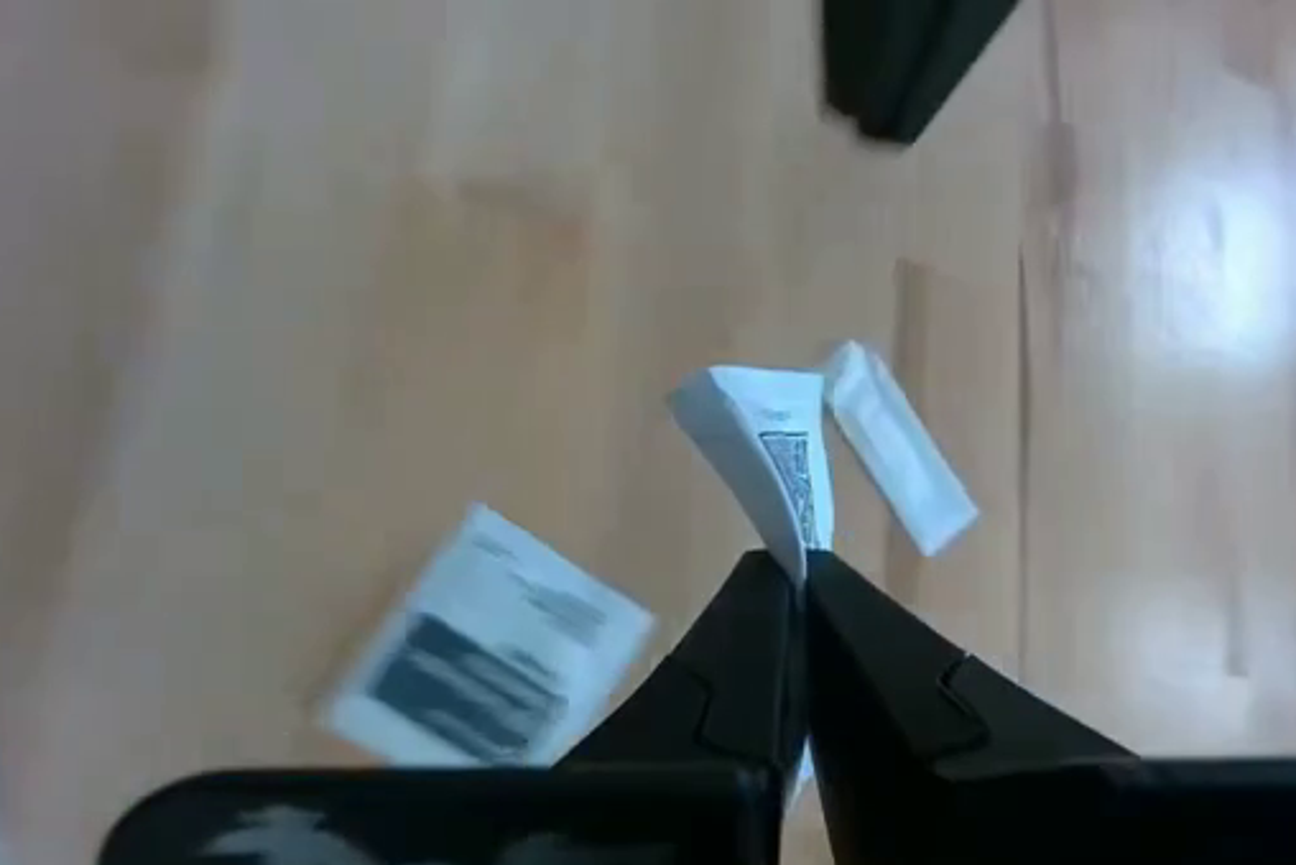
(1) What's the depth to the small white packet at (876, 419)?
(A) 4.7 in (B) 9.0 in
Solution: B
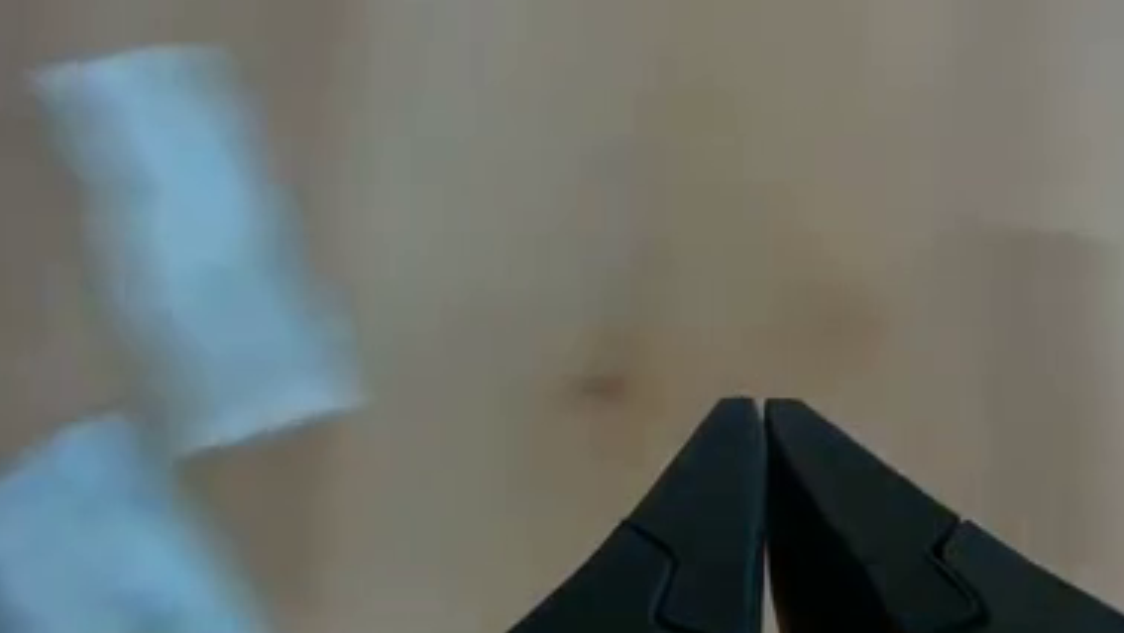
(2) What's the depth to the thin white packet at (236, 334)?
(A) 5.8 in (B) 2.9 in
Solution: A
